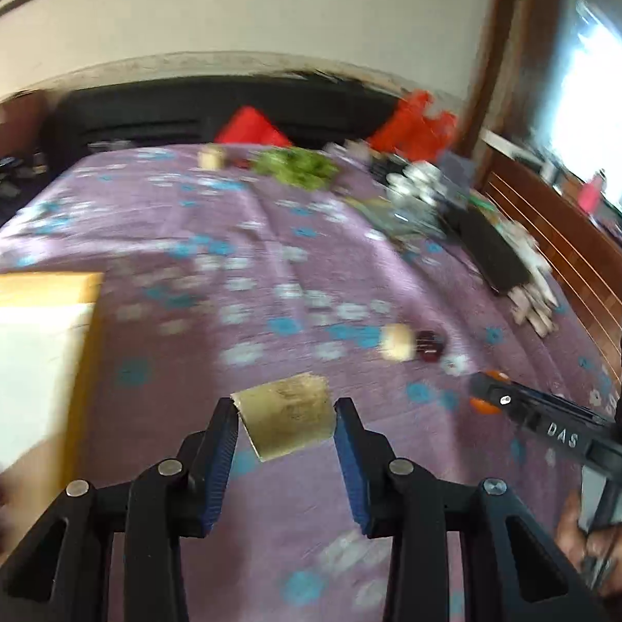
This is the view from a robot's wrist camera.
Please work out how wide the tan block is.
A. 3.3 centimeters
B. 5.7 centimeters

A

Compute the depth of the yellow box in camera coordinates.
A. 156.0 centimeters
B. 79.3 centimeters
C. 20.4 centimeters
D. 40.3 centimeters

C

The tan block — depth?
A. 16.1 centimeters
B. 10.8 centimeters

B

